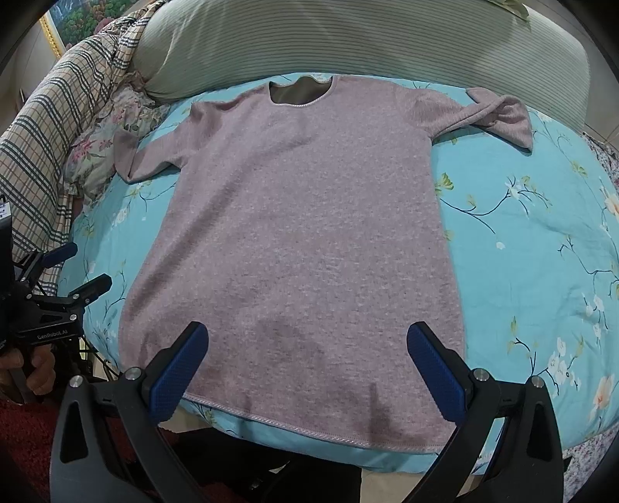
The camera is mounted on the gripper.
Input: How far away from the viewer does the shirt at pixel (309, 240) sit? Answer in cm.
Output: 22.2 cm
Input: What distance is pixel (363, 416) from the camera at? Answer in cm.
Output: 13.3 cm
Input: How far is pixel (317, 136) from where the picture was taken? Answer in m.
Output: 0.306 m
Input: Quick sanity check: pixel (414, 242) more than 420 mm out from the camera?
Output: No
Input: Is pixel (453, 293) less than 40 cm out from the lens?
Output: Yes
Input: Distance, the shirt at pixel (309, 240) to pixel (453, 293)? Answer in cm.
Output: 13.7 cm
